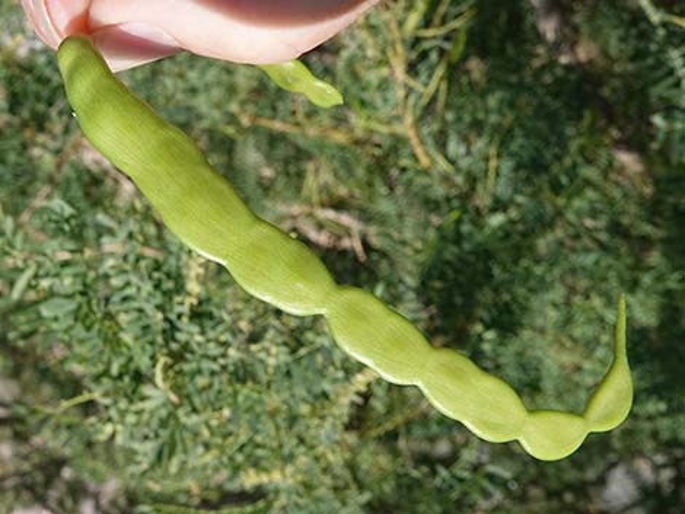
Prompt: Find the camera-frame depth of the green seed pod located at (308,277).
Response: around 22.3 cm

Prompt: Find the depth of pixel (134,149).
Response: around 22.0 cm

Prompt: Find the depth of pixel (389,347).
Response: around 22.6 cm

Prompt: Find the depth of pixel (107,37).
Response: around 24.1 cm

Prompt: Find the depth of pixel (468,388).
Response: around 22.9 cm

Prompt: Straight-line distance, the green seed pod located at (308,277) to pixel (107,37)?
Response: around 5.1 cm

